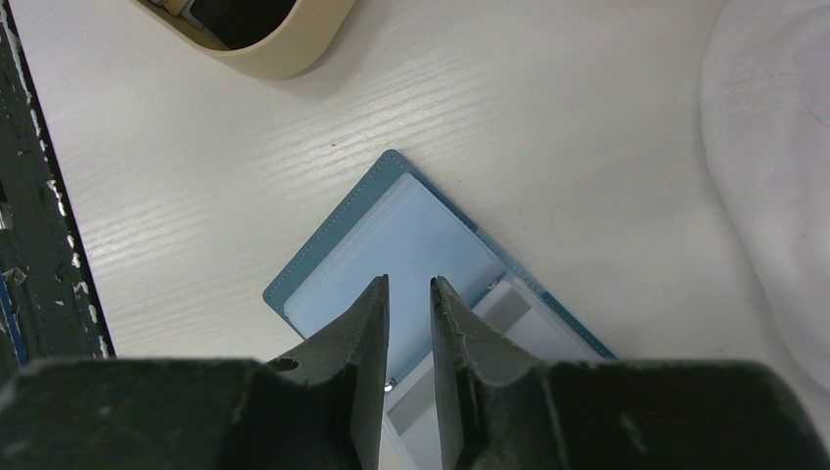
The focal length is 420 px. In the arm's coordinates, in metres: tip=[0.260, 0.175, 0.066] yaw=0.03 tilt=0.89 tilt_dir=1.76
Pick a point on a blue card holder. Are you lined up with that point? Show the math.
Blue card holder: pixel (395, 232)
Where the gripper would land if it went straight down: (433, 269)
Gap right in the image ≈ -0.016 m
Gap up in the image ≈ 0.019 m
Image right, in the arm's axes = (cos(yaw), sin(yaw)) = (cos(0.03), sin(0.03)) = (1.000, 0.030)
Image up, in the arm's axes = (-sin(yaw), cos(yaw)) = (-0.030, 1.000)
Move = gap right · image right + gap up · image up = -0.016 · (1.000, 0.030) + 0.019 · (-0.030, 1.000) = (-0.017, 0.019) m
Target = tip + move = (0.260, 0.175) + (-0.017, 0.019) = (0.243, 0.194) m
Length of the move = √((-0.017)² + 0.019²) = 0.025 m
Lined up (within 0.02 m)? 0.025 ≥ 0.02, so no
